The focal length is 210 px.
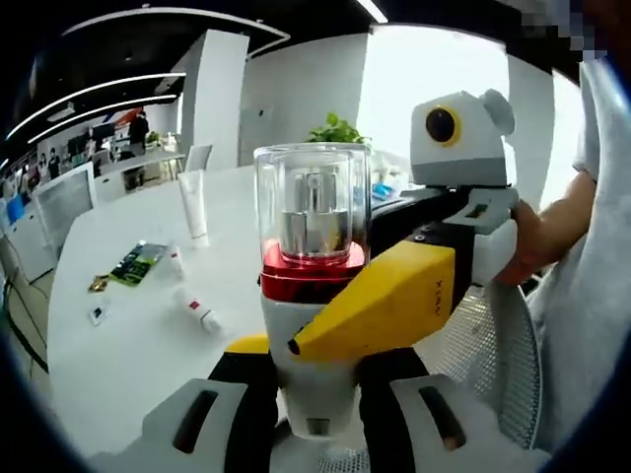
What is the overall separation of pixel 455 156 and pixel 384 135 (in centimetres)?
244.8

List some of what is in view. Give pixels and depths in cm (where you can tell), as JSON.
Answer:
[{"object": "mesh chair", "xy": [493, 365]}, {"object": "pump bottle", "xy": [314, 245], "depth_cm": 6.0}, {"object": "white tube", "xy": [194, 205], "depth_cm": 40.0}, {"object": "white table", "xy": [128, 355]}, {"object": "green packet", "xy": [137, 262]}]

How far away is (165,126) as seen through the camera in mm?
3768

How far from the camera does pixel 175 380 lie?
179 mm

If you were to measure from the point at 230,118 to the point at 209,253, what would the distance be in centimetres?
281.1

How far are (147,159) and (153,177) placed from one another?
1748 millimetres

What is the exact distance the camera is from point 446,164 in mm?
108

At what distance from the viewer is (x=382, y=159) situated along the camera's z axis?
114.4 cm

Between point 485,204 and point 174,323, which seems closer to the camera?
point 485,204

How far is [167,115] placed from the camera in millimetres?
3688

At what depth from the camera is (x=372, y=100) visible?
205.9 centimetres

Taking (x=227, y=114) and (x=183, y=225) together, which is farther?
(x=227, y=114)

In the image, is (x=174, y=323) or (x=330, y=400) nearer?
(x=330, y=400)

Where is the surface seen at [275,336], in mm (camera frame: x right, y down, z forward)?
(-15, 35, 66)

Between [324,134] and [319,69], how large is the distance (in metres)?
2.098

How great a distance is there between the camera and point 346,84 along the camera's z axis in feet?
6.983

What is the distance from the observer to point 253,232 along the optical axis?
544mm

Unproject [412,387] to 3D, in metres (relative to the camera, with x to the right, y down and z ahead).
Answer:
(0.031, 0.051, 0.051)
